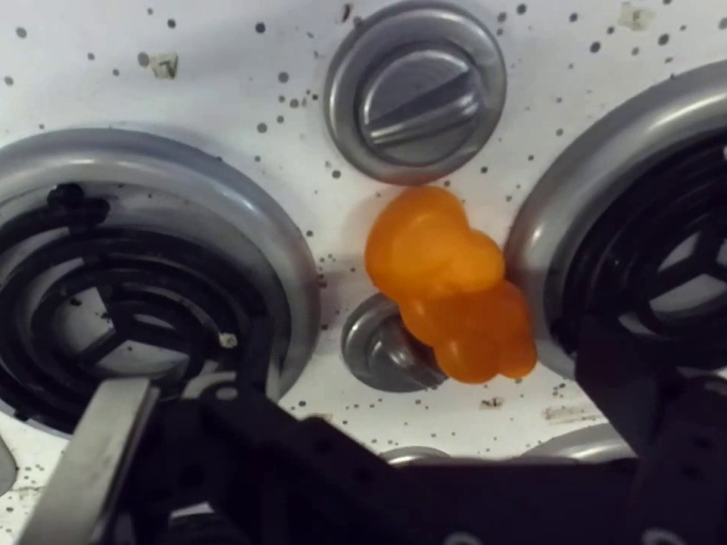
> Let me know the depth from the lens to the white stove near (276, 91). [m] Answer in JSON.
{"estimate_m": 0.159}
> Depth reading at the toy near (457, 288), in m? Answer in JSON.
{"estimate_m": 0.176}
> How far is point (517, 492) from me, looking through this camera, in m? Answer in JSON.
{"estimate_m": 0.091}
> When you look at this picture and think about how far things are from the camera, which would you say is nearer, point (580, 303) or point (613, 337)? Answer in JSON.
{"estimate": "point (613, 337)"}
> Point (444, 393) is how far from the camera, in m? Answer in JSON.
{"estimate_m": 0.237}
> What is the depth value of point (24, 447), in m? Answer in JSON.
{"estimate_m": 0.229}
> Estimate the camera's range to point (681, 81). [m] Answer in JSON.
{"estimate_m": 0.167}
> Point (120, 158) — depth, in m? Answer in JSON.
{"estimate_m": 0.156}
